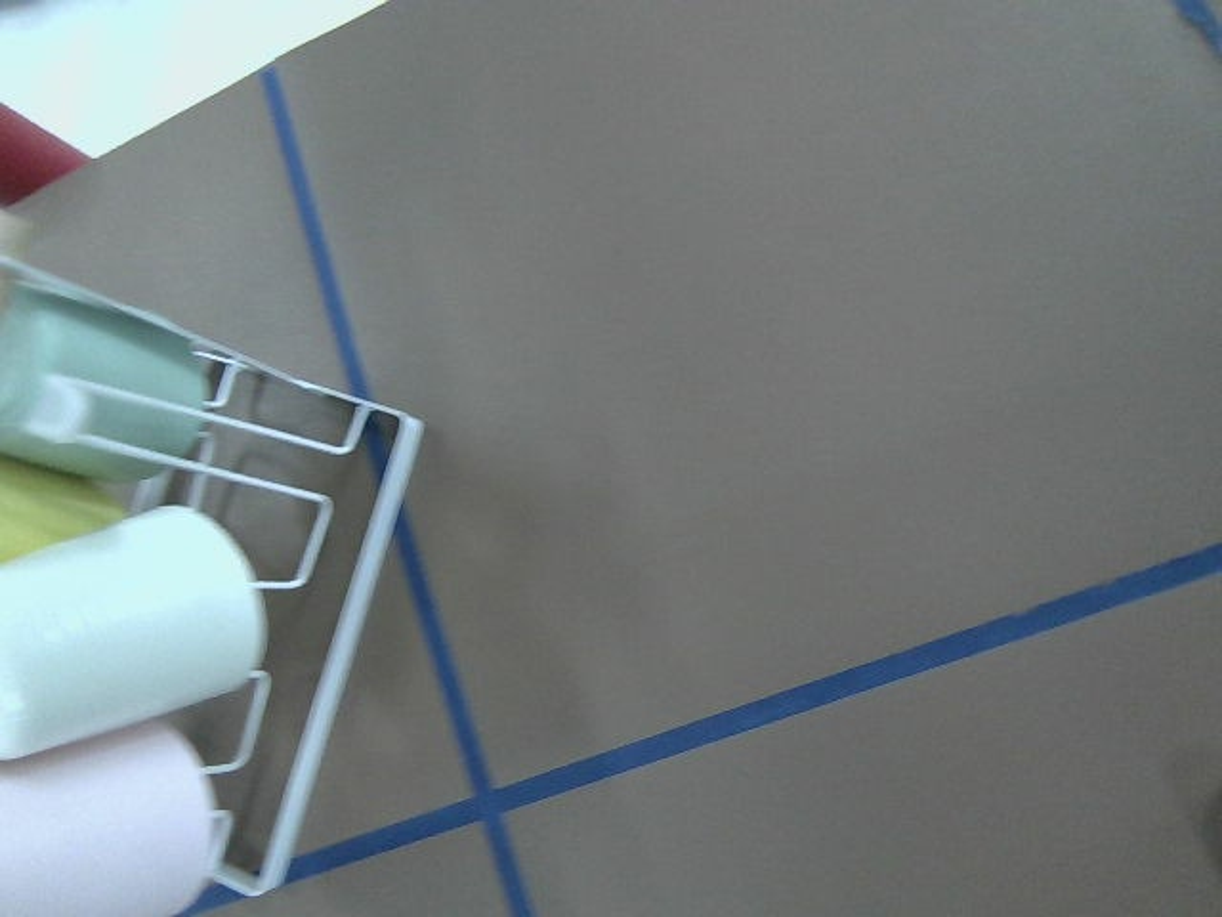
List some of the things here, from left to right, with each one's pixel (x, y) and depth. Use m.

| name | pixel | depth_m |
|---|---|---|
| red object | [31, 157] | 0.555 |
| yellow-green cup | [41, 509] | 0.324 |
| mint green cup | [44, 335] | 0.293 |
| white wire rack | [60, 411] | 0.277 |
| white cup | [159, 612] | 0.299 |

